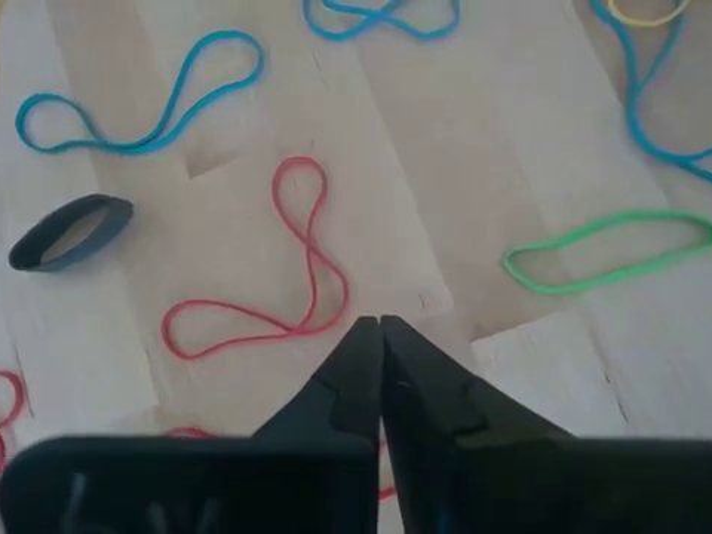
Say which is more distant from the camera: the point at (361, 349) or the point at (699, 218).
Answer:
the point at (699, 218)
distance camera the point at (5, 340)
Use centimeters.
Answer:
roughly 22.9 cm
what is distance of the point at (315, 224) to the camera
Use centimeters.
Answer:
roughly 21.8 cm
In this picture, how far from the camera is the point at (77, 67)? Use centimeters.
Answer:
roughly 23.9 cm
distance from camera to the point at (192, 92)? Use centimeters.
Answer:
roughly 23.0 cm
